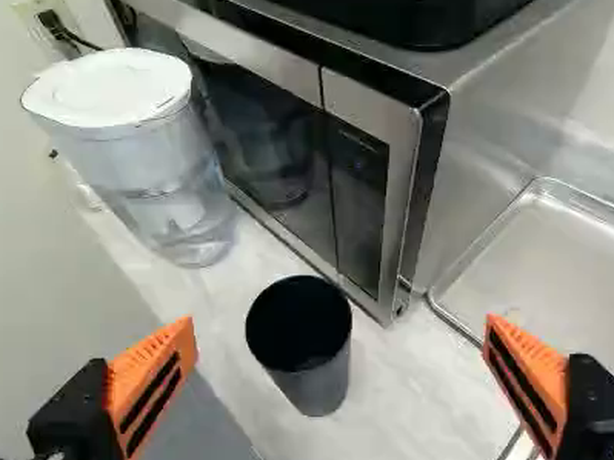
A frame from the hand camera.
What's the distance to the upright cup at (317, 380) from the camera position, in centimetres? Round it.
30 cm

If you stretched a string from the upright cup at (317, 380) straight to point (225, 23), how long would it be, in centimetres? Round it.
31 cm

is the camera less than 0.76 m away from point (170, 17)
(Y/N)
Y

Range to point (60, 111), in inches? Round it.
15 in

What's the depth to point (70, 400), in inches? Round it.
5 in

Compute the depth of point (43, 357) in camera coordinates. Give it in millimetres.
897 mm

